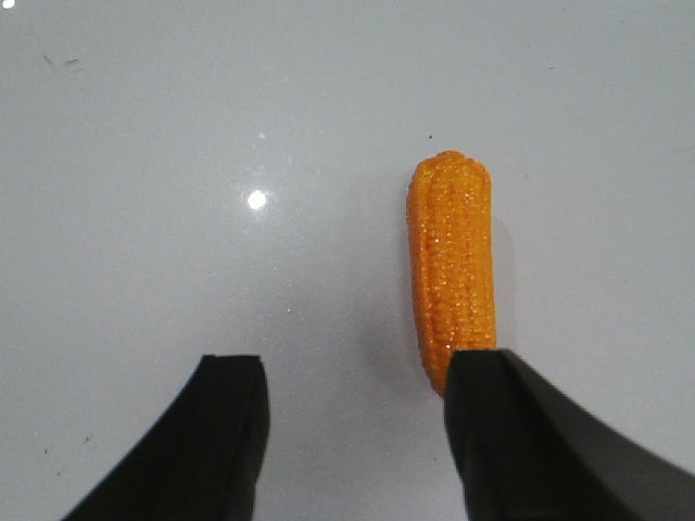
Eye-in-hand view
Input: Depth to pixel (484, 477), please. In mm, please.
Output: 84 mm or so.
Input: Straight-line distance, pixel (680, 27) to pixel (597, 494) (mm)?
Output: They're about 389 mm apart.
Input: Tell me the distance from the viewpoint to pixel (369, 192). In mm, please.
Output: 335 mm or so.
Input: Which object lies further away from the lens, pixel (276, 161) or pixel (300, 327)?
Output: Pixel (276, 161), it's more distant.
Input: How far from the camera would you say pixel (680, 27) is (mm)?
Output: 358 mm.
